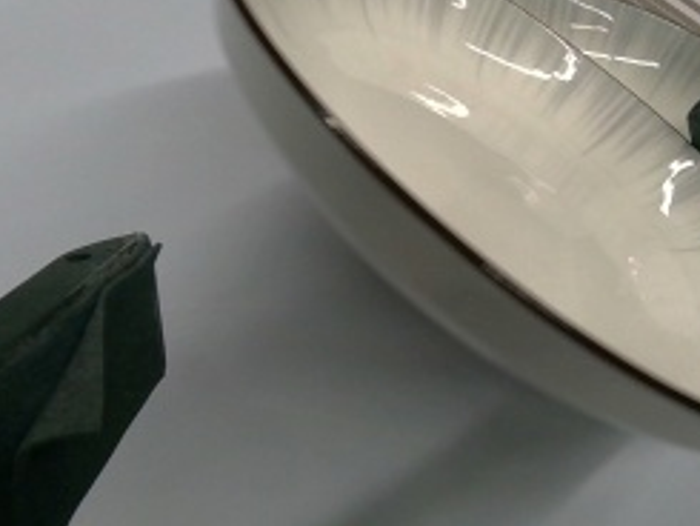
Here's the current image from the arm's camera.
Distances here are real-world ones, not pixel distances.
pixel (398,353) distance from pixel (141,347): 10.0 centimetres
measured distance pixel (578,307) to pixel (695,495): 6.0 centimetres
pixel (141,347) depth estimate: 8.9 centimetres
range to pixel (275,478): 15.2 centimetres
